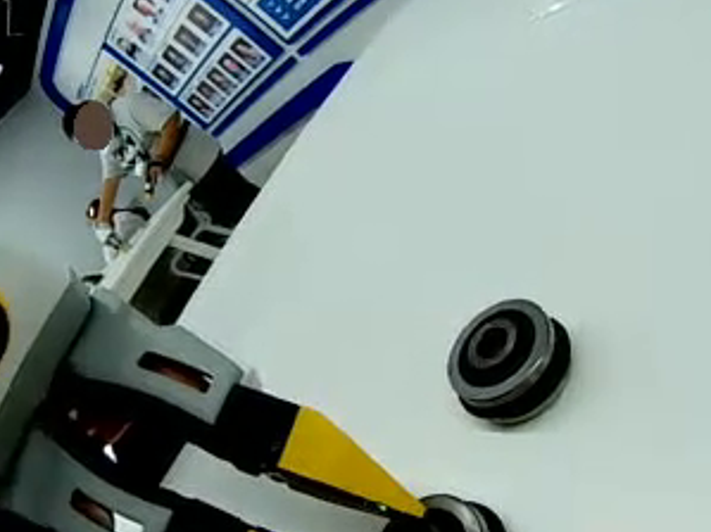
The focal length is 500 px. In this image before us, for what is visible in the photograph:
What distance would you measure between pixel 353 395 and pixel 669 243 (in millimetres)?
160

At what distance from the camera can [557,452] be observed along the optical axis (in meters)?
0.141

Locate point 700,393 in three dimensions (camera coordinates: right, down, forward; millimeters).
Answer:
(100, 33, 117)

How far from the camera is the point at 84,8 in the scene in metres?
2.799

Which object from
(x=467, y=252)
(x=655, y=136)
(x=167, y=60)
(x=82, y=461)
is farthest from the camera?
(x=167, y=60)

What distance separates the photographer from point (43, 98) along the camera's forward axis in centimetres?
374.2

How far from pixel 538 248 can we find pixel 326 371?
0.131m

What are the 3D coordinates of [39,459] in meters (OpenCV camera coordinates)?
(-0.100, 0.059, 0.127)

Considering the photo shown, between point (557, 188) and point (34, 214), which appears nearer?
point (557, 188)

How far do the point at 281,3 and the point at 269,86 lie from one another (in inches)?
24.76

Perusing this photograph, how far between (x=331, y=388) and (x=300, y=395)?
0.026 m

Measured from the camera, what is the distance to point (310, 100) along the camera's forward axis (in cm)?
294.8

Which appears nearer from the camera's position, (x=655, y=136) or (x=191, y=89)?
(x=655, y=136)

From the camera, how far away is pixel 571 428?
14.3 centimetres

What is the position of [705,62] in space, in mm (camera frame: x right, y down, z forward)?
(181, -111, 201)

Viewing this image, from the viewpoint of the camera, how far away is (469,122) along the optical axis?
355 mm

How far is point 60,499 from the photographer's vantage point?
0.122 m

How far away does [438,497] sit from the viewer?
0.138 metres

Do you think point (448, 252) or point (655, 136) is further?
point (448, 252)

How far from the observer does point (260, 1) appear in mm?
2441

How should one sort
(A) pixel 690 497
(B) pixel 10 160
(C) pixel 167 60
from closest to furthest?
(A) pixel 690 497, (C) pixel 167 60, (B) pixel 10 160

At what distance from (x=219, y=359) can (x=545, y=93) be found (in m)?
0.266

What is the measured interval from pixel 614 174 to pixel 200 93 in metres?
3.403
